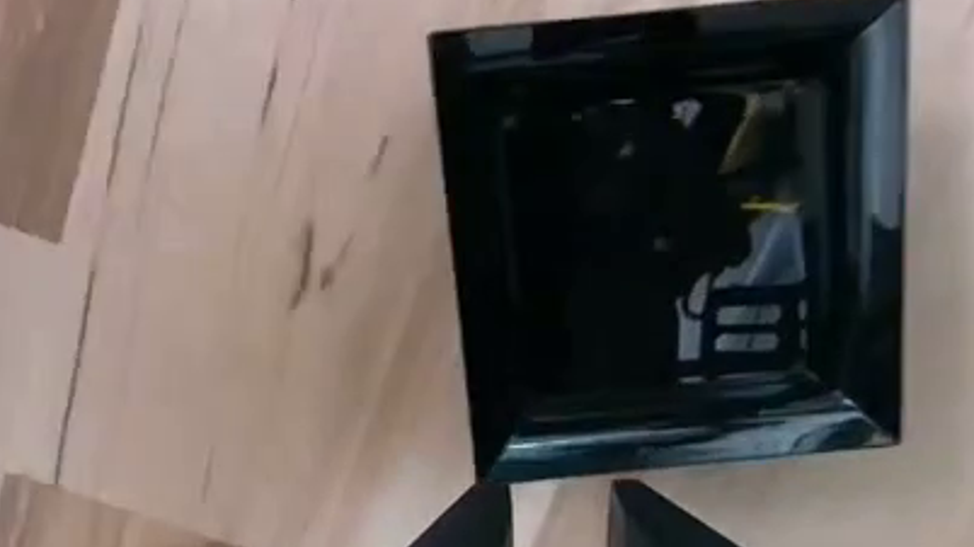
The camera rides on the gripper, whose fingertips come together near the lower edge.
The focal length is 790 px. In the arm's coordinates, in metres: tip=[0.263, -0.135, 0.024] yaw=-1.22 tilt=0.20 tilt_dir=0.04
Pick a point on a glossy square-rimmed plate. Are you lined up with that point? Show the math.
Glossy square-rimmed plate: at (672, 228)
Where the gripper would land: (550, 475)
Offset right in the image ≈ 0.016 m
Offset up in the image ≈ 0.040 m
Image right, in the arm's axes = (cos(yaw), sin(yaw)) = (cos(-1.22), sin(-1.22)) = (0.344, -0.939)
Image up, in the arm's axes = (-sin(yaw), cos(yaw)) = (0.939, 0.344)
Move = offset right × image right + offset up × image up = 0.016 × (0.344, -0.939) + 0.040 × (0.939, 0.344) = (0.043, -0.001) m
Target = tip + move = (0.263, -0.135) + (0.043, -0.001) = (0.306, -0.136) m
Length of the move = √(0.043² + (-0.001)²) = 0.043 m
Lined up (within 0.02 m)? 0.043 ≥ 0.02, so no
